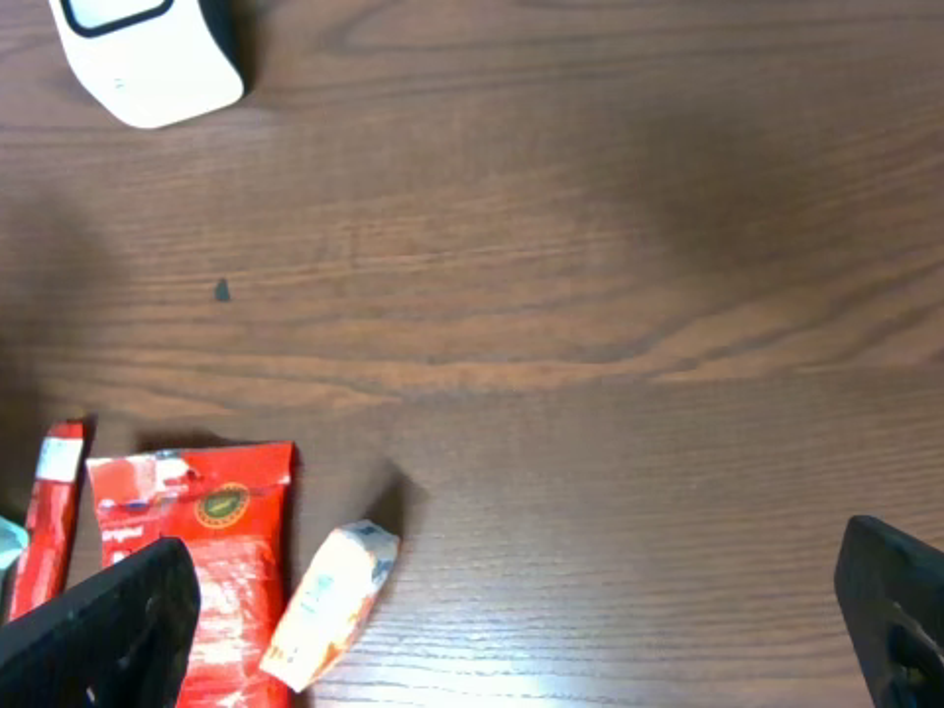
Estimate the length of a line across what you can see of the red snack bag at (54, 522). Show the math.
True span: about 3.0 cm
Endpoints: (26, 517), (73, 526)
Apparent span = sqrt((73 - 26)^2 + (526 - 517)^2) = 48 px
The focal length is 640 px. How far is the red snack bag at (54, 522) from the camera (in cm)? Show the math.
Distance = focal length * true span / apparent span = 640 * 3.0 / 48 = 40.0 cm
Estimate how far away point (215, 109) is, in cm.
42.3
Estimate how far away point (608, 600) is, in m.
0.329
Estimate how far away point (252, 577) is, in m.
0.334
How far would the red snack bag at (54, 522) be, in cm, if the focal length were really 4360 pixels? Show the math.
Distance = focal length * true span / apparent span = 4360 * 3.0 / 48 = 272.5 cm
